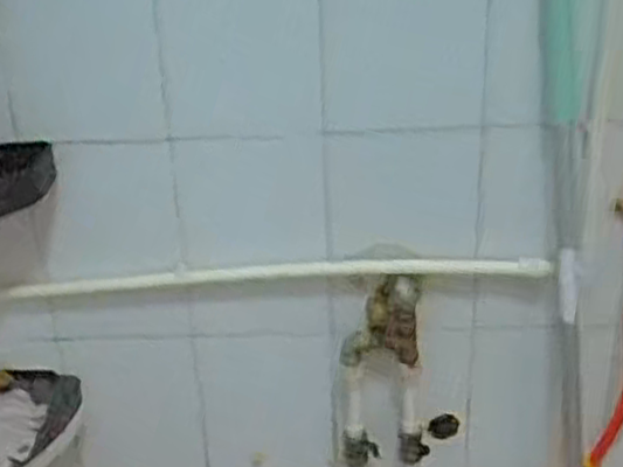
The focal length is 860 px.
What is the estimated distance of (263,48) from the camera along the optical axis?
1064 millimetres

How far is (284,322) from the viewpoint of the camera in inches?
47.00

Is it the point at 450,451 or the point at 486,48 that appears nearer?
the point at 486,48

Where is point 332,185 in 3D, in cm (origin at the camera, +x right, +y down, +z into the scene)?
(3.0, -7.0, 124.4)

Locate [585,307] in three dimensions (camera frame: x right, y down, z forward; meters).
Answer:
(0.373, 0.101, 1.204)

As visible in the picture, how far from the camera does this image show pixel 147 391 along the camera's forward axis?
1.261 m

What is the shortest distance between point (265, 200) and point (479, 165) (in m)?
0.310

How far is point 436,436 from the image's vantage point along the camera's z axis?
1269 mm

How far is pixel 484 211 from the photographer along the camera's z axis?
133.1 cm

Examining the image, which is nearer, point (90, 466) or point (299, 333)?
point (299, 333)

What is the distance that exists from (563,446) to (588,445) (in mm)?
37

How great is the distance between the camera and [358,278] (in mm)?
1153

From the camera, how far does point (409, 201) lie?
50.24 inches

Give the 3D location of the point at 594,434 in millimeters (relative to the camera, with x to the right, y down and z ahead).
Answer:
(417, 298, 1303)

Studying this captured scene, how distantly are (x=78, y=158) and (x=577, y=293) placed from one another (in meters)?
0.692

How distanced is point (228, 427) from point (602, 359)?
549mm

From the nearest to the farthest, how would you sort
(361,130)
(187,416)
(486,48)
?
(486,48), (361,130), (187,416)

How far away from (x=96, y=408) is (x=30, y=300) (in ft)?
0.717

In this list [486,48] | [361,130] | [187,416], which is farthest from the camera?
[187,416]

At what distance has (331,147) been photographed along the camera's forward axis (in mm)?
1156

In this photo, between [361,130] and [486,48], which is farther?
[361,130]

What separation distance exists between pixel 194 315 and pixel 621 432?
0.660 m

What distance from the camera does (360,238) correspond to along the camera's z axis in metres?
1.339
